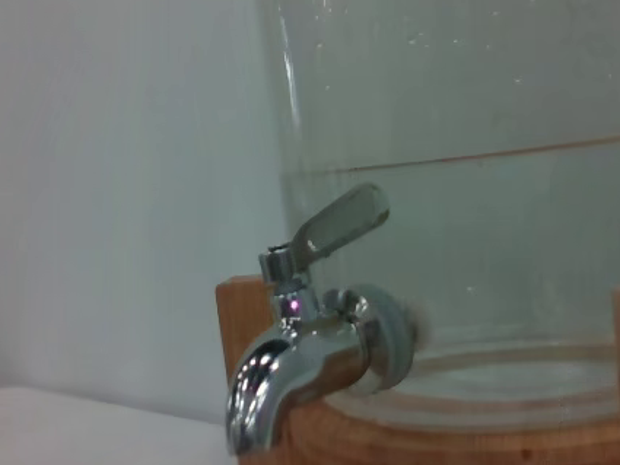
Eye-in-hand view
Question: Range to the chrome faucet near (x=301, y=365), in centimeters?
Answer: 24 centimeters.

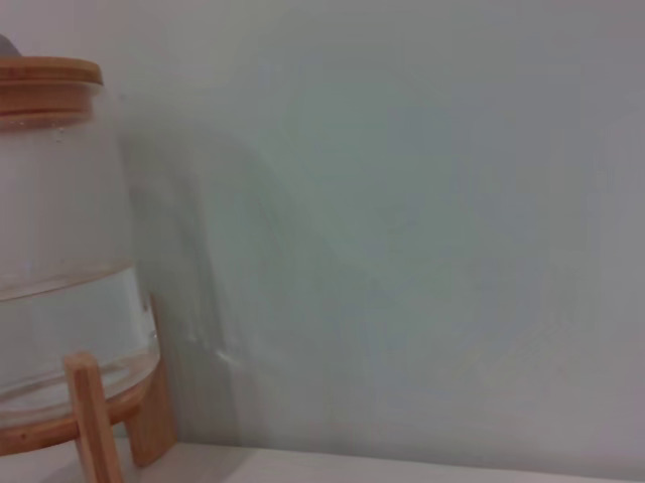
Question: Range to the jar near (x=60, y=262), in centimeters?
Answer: 39 centimeters.

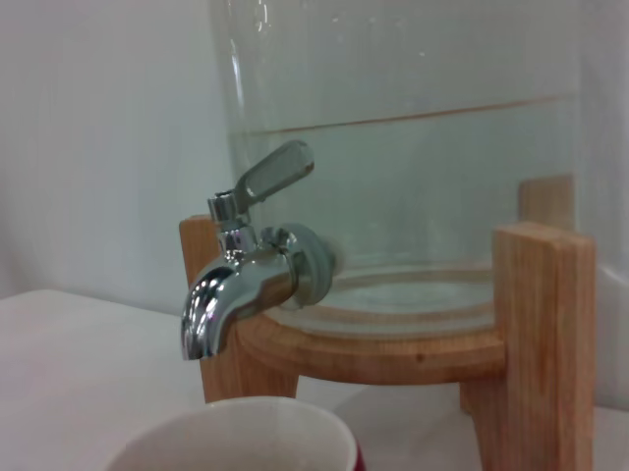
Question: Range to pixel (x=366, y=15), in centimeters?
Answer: 20 centimeters.

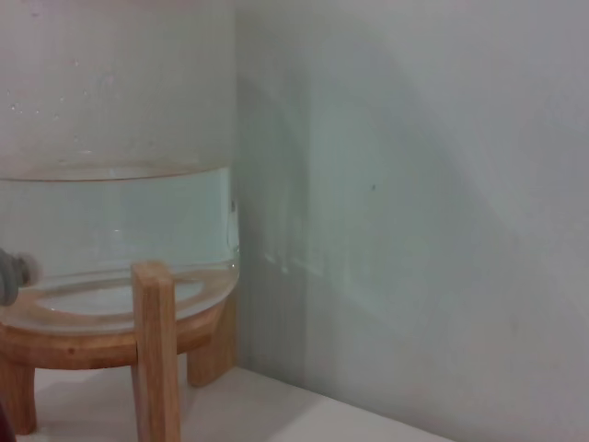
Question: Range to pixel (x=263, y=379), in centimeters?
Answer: 45 centimeters.

